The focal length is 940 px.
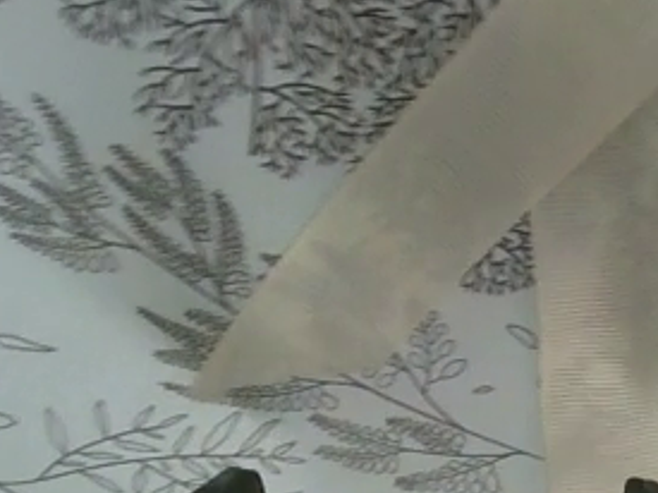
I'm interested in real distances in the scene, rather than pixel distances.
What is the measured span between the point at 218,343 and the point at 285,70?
0.149ft

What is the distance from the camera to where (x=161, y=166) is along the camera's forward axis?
0.145m

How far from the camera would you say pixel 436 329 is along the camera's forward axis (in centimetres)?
15.5

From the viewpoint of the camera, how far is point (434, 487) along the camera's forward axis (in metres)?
0.167

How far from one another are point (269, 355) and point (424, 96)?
4.9 centimetres

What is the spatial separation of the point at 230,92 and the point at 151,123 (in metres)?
0.012

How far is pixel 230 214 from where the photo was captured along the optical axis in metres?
0.148

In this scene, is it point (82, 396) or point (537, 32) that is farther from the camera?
point (82, 396)

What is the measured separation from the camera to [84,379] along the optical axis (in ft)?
0.520

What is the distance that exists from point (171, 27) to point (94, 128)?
1.9 cm

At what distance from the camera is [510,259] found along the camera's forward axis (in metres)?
0.150

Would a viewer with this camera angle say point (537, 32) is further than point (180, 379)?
No

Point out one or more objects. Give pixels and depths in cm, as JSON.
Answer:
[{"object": "ribbon", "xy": [611, 350], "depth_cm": 15.6}]

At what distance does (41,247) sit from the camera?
150 mm

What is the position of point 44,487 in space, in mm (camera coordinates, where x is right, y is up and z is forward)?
(-50, -42, 166)

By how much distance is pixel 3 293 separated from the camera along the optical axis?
0.501 feet

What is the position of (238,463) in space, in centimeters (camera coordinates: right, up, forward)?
(-1.6, -3.8, 16.5)
